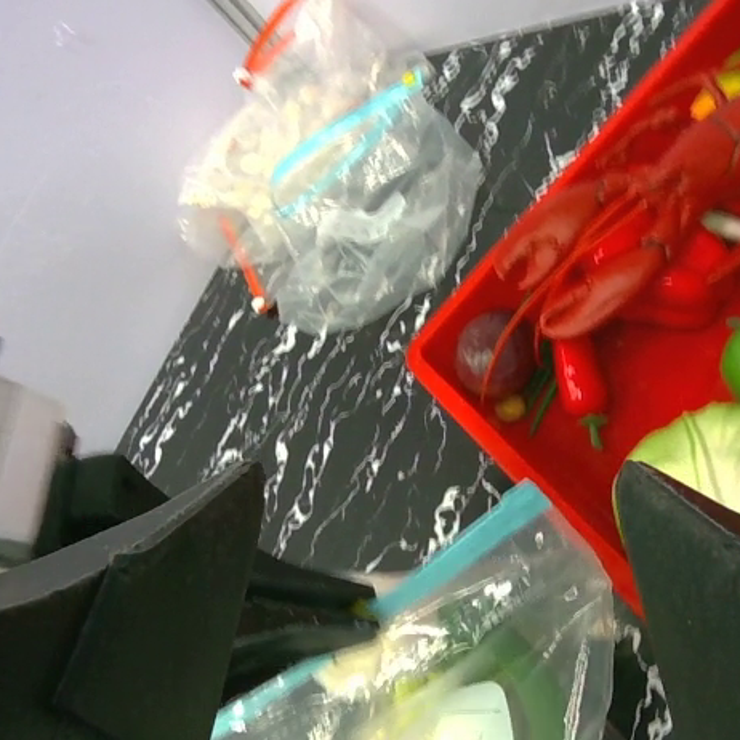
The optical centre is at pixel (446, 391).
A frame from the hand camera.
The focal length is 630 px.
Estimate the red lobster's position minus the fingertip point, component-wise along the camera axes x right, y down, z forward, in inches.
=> (6.4, -6.1, 8.2)
